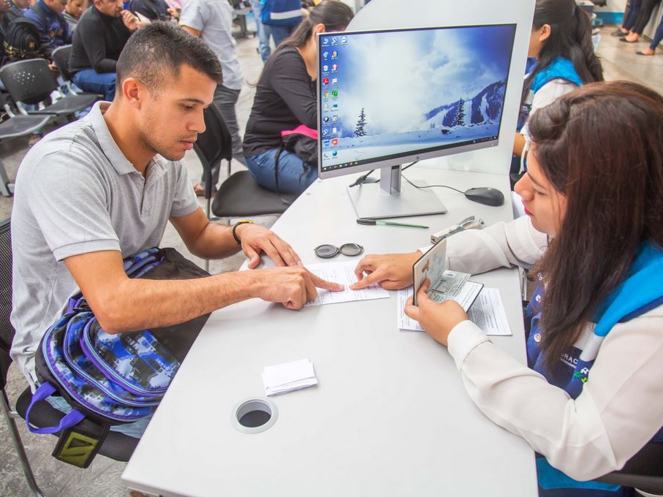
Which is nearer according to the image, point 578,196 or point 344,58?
point 578,196

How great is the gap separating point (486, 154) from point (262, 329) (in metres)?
1.22

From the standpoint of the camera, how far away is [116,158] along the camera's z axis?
1234 mm

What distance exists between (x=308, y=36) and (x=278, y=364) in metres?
1.91

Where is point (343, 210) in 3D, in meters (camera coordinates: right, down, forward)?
(0.04, -0.13, 1.61)

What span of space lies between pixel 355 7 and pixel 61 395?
271 centimetres

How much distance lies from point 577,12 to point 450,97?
46.8 inches

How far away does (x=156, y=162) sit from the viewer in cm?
138

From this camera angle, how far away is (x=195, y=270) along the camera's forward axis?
4.41 ft

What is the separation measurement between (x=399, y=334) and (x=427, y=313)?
3.2 inches

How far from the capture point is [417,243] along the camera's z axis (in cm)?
140

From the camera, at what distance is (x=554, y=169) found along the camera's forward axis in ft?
2.79

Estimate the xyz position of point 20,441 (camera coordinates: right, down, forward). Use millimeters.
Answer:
(-898, 558, 1414)

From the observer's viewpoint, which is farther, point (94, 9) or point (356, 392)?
point (94, 9)

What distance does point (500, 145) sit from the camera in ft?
5.97

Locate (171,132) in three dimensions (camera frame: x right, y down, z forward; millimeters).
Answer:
(-418, -303, 1270)

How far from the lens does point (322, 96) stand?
1328mm

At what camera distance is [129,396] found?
1049 millimetres

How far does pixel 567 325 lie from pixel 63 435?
3.43 feet

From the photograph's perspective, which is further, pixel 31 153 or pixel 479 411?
pixel 31 153

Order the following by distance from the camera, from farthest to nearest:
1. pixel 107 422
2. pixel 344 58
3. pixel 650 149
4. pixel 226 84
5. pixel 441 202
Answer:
pixel 226 84
pixel 441 202
pixel 344 58
pixel 107 422
pixel 650 149

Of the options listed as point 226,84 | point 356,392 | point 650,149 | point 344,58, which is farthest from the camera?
point 226,84

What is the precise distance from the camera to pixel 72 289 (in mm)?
1248
